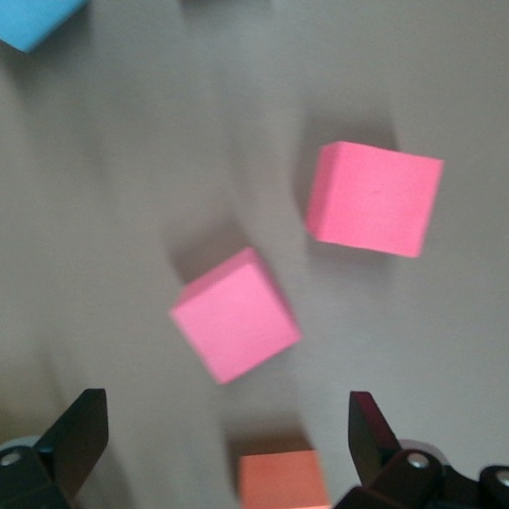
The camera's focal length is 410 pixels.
Quick one: lateral offset from the jaws to the pink block at (373, 193), in centimeters? Answer: right: 8.1 cm
how far r the fingers from the light blue block at (20, 21)
Use centimeters. Answer: 25.8 cm
Please say if the orange block at (284, 479) is on the left or right of the tool. Answer: right
